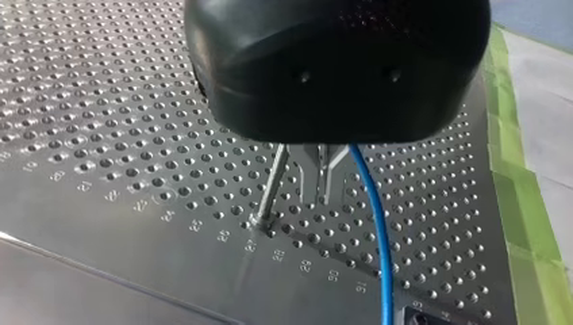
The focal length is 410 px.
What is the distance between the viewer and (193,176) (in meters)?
0.312

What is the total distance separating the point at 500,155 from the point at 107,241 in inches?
15.20

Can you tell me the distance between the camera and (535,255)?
34.1cm

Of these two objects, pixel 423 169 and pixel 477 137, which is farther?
pixel 477 137

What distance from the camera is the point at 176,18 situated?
472mm

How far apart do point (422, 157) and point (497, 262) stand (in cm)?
11.9

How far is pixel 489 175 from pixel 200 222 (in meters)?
0.286

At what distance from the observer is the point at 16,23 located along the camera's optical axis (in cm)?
39.1

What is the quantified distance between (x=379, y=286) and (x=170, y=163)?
0.584 ft

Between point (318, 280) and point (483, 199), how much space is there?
0.634 ft

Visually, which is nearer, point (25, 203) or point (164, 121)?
point (25, 203)

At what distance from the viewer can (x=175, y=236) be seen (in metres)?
0.270

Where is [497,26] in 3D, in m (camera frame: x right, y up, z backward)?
(0.377, 0.271, -0.752)

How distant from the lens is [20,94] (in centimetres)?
32.7

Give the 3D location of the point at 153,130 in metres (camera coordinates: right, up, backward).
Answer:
(-0.113, 0.037, -0.338)

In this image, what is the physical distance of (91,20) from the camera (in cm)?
42.5

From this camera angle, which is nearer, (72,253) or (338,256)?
(72,253)

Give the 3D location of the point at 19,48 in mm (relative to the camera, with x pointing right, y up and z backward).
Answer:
(-242, 113, -366)

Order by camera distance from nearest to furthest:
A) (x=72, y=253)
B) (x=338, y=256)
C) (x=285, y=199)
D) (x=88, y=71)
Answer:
(x=72, y=253) → (x=338, y=256) → (x=285, y=199) → (x=88, y=71)

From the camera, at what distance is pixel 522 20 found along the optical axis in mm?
821

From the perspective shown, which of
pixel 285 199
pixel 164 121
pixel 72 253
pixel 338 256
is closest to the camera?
pixel 72 253

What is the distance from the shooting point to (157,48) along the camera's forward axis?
420mm

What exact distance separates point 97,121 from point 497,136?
408 mm
